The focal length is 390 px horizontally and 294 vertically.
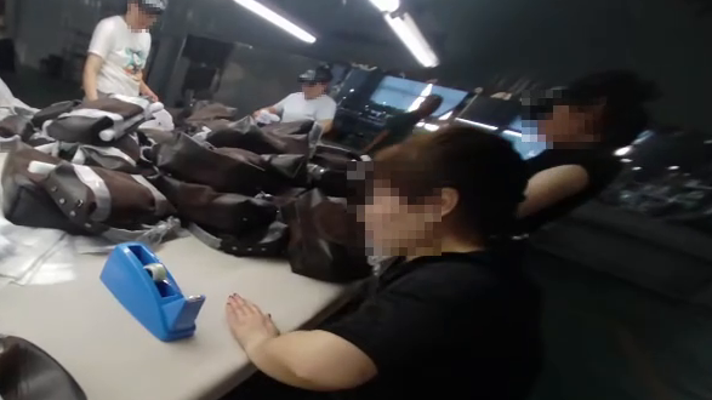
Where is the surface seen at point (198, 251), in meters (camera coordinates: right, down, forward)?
(-0.327, 0.140, 0.867)

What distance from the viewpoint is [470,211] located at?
2.347 feet

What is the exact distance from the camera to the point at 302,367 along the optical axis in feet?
1.260

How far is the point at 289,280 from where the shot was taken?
3.063 feet

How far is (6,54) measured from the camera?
19.565ft

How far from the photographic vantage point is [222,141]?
157.6 centimetres

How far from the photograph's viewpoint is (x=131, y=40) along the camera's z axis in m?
2.178

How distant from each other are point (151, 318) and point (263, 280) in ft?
1.338

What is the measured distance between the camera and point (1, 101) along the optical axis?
4.256 ft

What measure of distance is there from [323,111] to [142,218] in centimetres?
268.1

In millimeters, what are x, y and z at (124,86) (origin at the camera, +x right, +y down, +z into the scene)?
(-1267, -943, 2235)

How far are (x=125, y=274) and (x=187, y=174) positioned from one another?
516 mm

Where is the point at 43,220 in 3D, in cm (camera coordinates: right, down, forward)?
(-56.8, 2.3, 62.2)

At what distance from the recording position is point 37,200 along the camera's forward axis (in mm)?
604

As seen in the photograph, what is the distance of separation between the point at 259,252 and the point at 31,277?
1.900 ft

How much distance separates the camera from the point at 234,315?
2.065 feet

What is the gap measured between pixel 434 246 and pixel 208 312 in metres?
0.384
